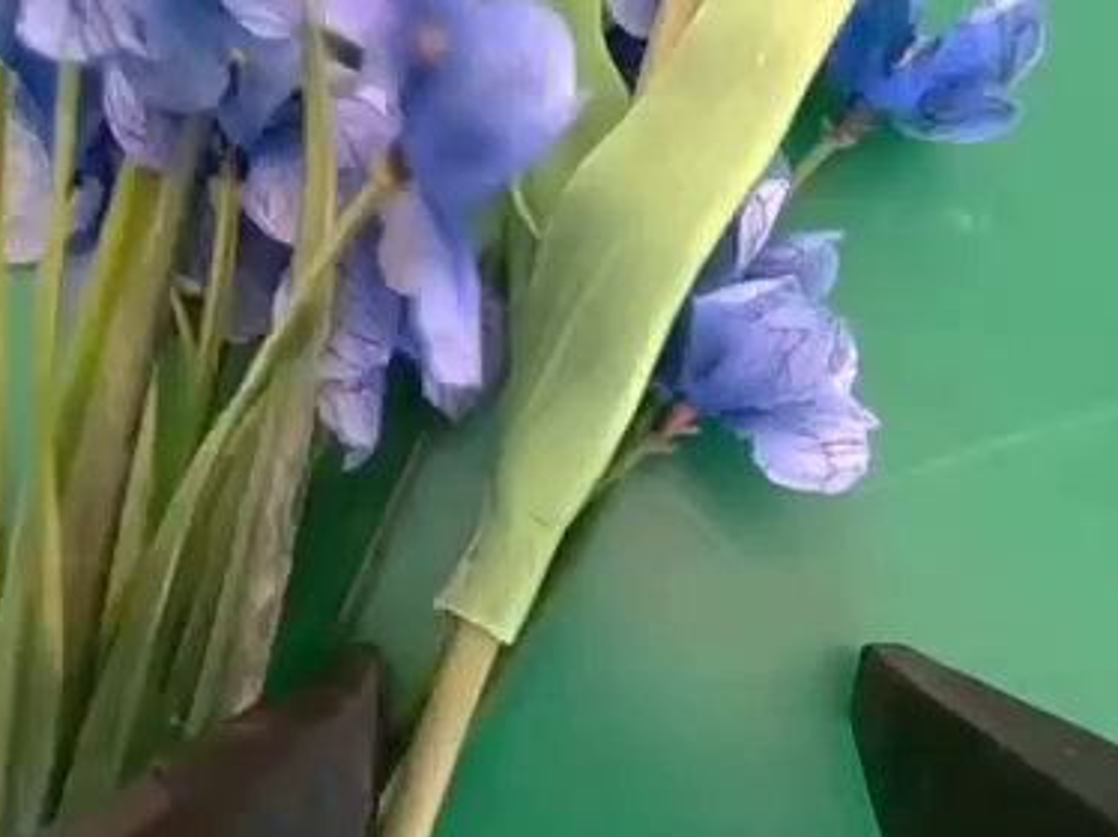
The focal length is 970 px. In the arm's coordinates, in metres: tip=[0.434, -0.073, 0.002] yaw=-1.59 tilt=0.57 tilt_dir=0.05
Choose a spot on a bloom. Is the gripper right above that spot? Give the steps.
Bloom: at (925, 85)
Spot straight below the gripper: (617, 697)
Offset right in the image ~ 0.037 m
Offset up in the image ~ 0.073 m
Image right, in the arm's axes = (cos(yaw), sin(yaw)) = (cos(-1.59), sin(-1.59)) = (-0.019, -1.000)
Image up, in the arm's axes = (-sin(yaw), cos(yaw)) = (1.000, -0.019)
Move = offset right * image right + offset up * image up = 0.037 * (-0.019, -1.000) + 0.073 * (1.000, -0.019) = (0.072, -0.038) m
Goal = tip + move = (0.434, -0.073) + (0.072, -0.038) = (0.506, -0.111) m
Distance to move = sqrt(0.072**2 + (-0.038)**2) = 0.081 m
Lined up (within 0.02 m)? 0.081 >= 0.02, so no
